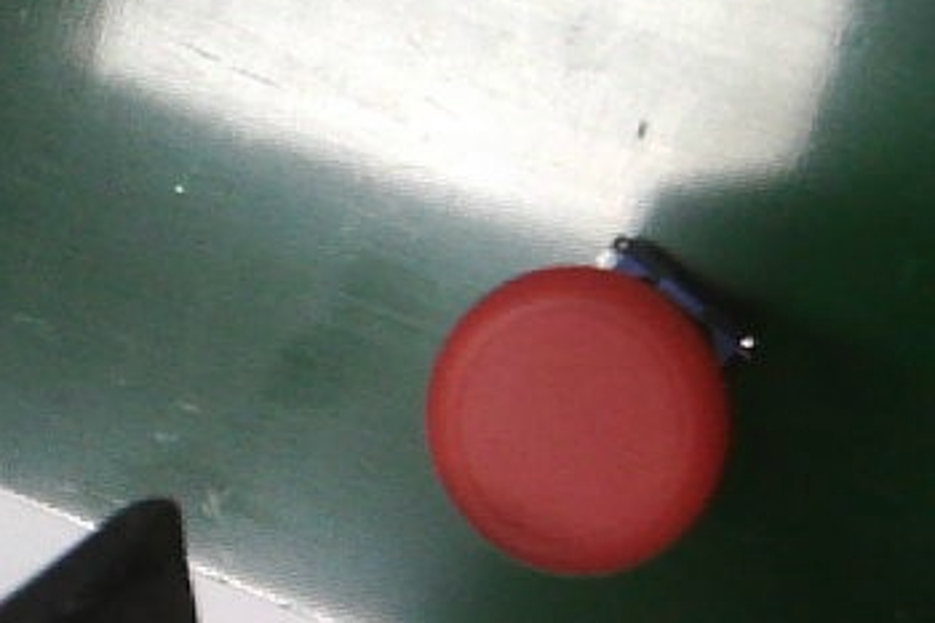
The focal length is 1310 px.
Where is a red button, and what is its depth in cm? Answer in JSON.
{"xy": [575, 418], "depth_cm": 15.5}
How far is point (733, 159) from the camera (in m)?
0.234
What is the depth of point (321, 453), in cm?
24.1
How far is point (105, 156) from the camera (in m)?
0.245
